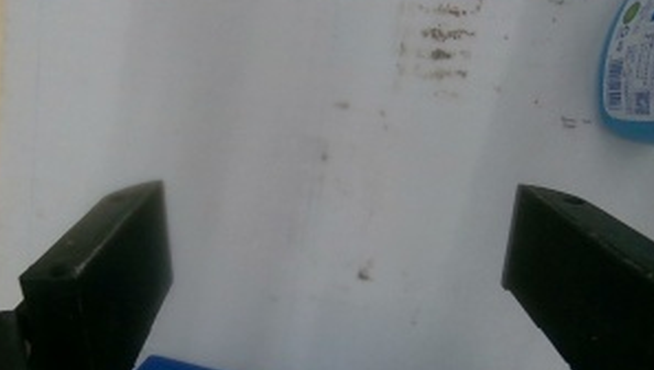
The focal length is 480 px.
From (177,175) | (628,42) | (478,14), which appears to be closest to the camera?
(628,42)

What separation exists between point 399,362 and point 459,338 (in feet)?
0.130

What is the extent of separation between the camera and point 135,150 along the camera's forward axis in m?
0.290

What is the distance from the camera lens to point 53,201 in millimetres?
298

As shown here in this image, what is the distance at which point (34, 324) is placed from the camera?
65mm

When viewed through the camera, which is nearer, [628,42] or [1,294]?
[628,42]

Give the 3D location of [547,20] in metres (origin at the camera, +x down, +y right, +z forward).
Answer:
(-0.089, 0.118, 0.269)

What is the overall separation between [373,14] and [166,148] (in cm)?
14.5

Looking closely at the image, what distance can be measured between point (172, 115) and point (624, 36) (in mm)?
245

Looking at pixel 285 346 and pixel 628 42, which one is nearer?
pixel 628 42

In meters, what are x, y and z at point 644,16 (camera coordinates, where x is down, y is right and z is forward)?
(-0.079, 0.148, 0.236)

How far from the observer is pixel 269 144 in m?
0.285

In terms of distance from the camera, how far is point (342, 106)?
0.280 m

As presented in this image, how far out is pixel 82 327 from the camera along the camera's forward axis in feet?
0.217

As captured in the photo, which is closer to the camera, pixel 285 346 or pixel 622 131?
pixel 622 131

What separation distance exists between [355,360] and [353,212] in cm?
9.5

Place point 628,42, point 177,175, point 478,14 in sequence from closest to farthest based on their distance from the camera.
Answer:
point 628,42
point 478,14
point 177,175

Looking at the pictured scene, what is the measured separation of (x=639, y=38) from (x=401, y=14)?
11.4cm

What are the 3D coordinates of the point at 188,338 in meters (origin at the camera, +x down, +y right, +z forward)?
(0.101, -0.091, 0.306)

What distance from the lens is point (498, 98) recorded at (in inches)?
10.85

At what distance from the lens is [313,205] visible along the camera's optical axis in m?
0.289

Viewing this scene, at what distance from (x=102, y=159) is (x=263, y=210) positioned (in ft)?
0.351

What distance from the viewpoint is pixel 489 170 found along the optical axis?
28.1 centimetres
